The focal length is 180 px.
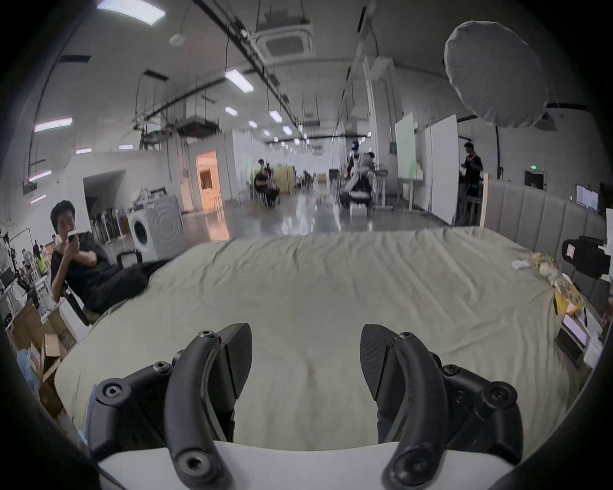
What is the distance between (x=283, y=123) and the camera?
640.5 centimetres

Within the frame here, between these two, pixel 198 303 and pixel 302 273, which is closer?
pixel 198 303

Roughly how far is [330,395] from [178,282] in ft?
2.123

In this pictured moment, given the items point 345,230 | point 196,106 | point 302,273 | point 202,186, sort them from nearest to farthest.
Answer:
point 302,273 < point 345,230 < point 196,106 < point 202,186

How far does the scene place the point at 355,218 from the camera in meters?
3.296

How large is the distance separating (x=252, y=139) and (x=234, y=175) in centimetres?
191.7

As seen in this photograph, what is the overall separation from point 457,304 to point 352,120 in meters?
7.789

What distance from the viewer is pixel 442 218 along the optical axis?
2.581 meters

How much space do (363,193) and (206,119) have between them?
6288 mm

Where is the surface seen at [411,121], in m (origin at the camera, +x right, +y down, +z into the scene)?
(2.142, -2.554, 2.740)

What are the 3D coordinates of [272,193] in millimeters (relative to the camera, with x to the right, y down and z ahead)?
(-951, -1477, 4881)

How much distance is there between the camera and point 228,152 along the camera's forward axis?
598.0 cm

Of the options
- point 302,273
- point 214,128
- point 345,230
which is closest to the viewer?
point 302,273

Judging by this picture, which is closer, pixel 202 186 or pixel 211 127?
pixel 211 127

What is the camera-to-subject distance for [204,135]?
5546mm

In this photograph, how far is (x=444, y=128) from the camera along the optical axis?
1.942 metres

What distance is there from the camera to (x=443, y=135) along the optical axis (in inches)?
80.51

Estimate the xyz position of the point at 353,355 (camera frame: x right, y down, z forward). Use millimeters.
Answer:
(87, 205, 295)

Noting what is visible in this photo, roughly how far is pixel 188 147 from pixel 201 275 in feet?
26.441

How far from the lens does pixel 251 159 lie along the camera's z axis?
6.884m

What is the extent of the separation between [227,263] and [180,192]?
7.174 meters

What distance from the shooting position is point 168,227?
6.340ft

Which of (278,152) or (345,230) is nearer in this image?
(345,230)
